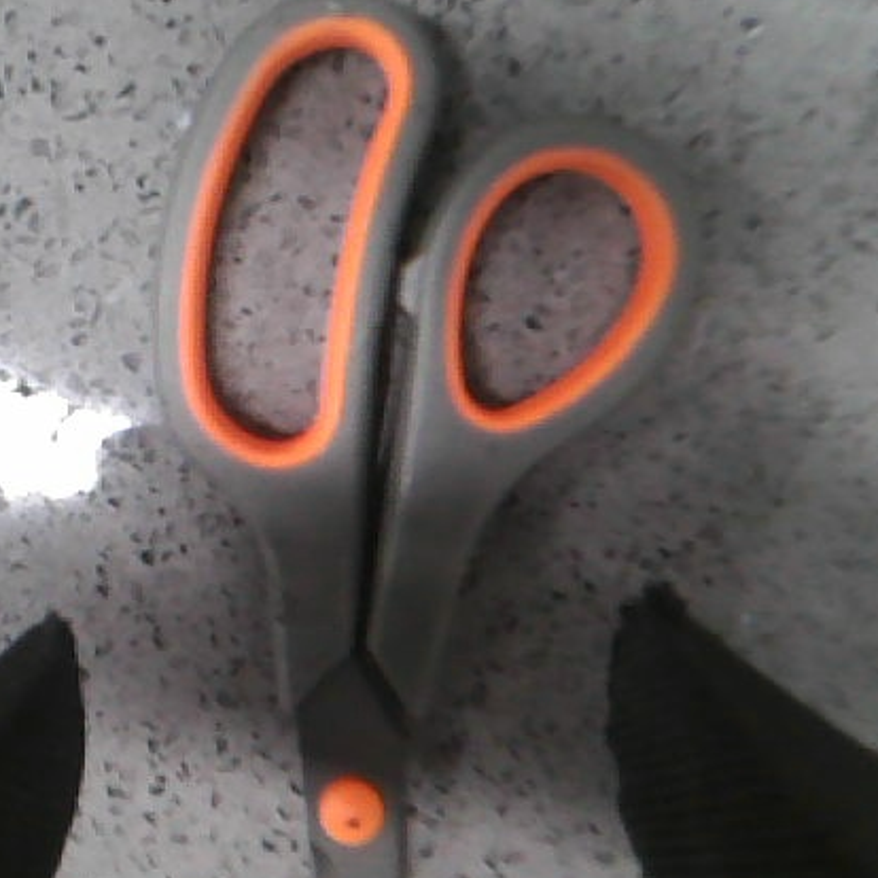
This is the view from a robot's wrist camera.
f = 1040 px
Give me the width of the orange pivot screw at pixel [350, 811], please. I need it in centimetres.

1.0 centimetres

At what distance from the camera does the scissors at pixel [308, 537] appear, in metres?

0.159 metres

